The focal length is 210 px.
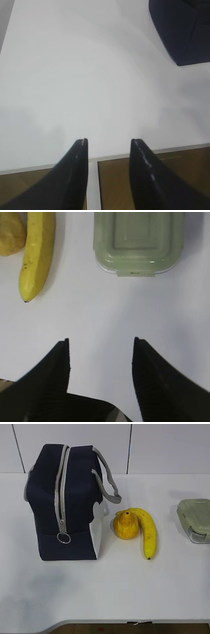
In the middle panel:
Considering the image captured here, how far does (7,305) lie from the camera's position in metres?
0.354

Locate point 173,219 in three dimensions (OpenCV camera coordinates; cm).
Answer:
(7.6, -10.8, 23.7)

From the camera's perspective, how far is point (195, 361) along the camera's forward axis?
0.944 feet

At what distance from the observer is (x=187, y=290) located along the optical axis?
0.288m

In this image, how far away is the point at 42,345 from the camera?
1.117ft

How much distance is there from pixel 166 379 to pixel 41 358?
0.292m

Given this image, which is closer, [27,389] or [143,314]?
[27,389]

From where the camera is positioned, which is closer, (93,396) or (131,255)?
(131,255)

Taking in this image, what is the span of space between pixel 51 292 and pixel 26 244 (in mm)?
78

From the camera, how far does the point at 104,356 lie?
0.317m

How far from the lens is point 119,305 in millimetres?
310

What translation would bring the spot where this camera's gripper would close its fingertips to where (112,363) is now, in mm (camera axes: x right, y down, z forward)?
(13, 46, 192)

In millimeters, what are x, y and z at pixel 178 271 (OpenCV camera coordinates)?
(99, -61, 291)

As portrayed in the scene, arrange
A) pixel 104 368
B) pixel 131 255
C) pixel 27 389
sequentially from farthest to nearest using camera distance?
1. pixel 104 368
2. pixel 131 255
3. pixel 27 389

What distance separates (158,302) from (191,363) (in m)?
0.091

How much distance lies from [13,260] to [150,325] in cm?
24.4

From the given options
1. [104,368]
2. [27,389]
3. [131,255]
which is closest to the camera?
[27,389]

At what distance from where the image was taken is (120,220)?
24.9 centimetres

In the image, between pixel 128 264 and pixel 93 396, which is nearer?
pixel 128 264

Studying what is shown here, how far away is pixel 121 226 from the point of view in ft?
0.816

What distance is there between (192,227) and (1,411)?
12.03 inches

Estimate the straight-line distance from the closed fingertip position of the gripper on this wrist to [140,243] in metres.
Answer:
0.166

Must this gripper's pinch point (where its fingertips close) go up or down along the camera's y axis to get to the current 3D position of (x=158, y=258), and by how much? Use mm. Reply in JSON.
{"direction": "up", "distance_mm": 86}

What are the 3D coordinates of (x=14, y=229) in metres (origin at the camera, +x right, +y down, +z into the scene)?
(-0.129, -0.126, 0.304)

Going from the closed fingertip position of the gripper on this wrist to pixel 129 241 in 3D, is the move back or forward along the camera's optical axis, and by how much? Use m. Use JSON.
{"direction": "forward", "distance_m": 0.124}

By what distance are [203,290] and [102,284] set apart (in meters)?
0.137

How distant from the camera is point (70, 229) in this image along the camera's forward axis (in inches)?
12.80
